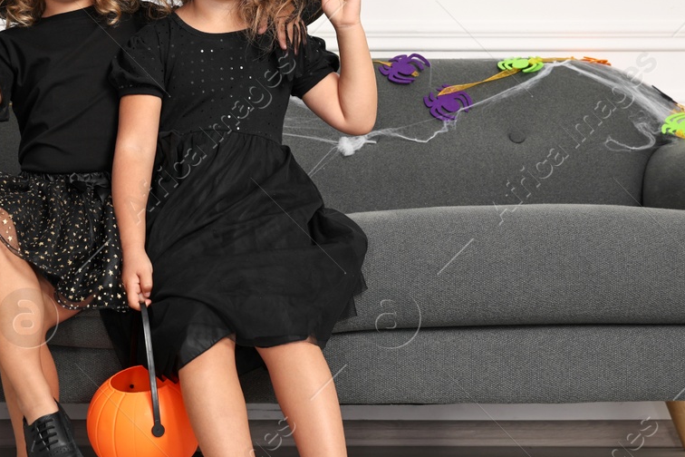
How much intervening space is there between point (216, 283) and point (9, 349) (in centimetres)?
29

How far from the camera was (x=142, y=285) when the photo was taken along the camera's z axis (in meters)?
1.39

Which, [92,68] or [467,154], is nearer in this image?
[92,68]

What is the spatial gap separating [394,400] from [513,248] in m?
0.28

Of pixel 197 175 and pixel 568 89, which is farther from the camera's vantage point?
pixel 568 89

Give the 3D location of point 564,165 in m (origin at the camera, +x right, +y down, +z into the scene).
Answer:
(0.44, -0.13, 2.18)

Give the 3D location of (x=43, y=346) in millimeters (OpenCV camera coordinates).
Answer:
(-412, 164, 1426)

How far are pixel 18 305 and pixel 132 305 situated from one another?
16 cm

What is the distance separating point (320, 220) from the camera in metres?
1.52

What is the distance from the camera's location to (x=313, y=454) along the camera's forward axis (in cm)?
133

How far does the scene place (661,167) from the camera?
204 cm

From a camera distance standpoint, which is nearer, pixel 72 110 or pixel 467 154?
pixel 72 110

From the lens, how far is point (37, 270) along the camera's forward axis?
1411mm

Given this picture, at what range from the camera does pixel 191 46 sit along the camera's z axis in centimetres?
151

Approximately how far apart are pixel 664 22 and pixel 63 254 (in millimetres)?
1568

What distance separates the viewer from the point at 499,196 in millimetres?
2161

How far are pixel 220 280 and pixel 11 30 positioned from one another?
0.56m

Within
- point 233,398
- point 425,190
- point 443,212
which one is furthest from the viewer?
point 425,190

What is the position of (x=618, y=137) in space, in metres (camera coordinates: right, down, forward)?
(0.55, -0.19, 2.18)

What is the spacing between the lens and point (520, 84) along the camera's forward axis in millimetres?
2233

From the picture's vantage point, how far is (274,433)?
2.29m

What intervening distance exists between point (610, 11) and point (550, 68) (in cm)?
26

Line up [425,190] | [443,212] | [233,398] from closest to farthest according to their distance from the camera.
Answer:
[233,398] < [443,212] < [425,190]
